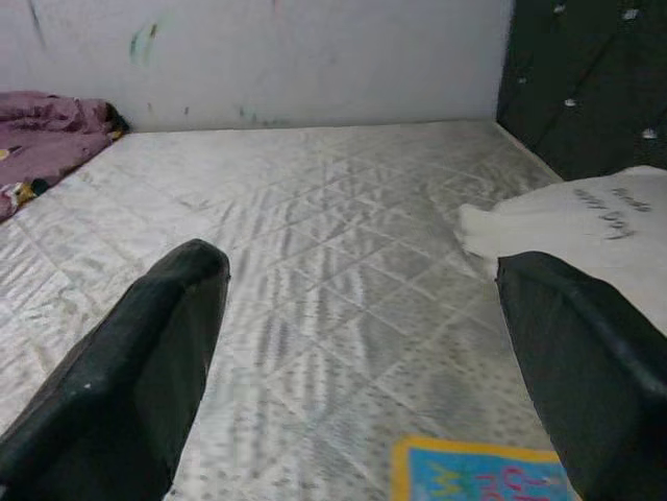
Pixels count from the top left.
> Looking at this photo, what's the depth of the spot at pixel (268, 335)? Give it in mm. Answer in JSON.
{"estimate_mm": 614}
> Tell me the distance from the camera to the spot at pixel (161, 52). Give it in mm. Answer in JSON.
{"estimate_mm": 1345}
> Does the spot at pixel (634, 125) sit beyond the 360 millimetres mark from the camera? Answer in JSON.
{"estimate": true}
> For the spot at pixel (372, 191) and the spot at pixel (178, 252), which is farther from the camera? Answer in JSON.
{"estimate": "spot at pixel (372, 191)"}
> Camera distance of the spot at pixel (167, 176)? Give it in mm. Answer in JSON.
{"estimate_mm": 1119}
